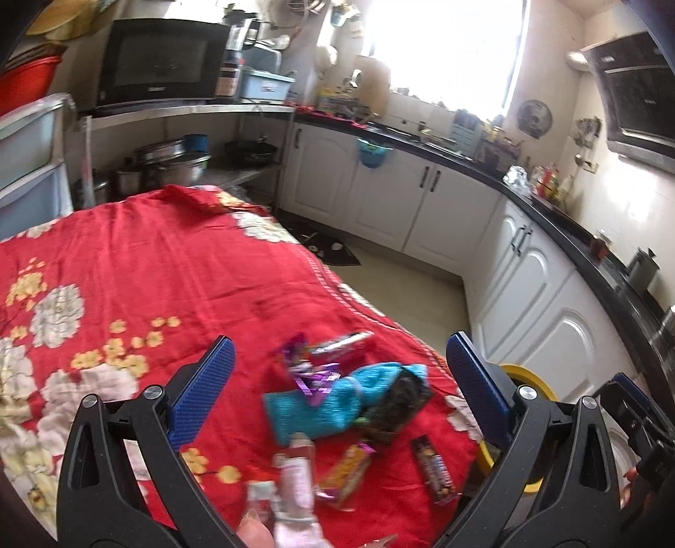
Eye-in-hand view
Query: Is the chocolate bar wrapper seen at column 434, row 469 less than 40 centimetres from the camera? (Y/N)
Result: Y
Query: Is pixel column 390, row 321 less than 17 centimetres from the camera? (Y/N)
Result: N
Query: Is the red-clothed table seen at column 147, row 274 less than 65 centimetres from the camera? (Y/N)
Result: Y
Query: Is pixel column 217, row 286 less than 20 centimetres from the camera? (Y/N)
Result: N
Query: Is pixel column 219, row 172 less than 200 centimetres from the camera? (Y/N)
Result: Y
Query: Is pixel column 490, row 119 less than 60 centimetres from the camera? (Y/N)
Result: N
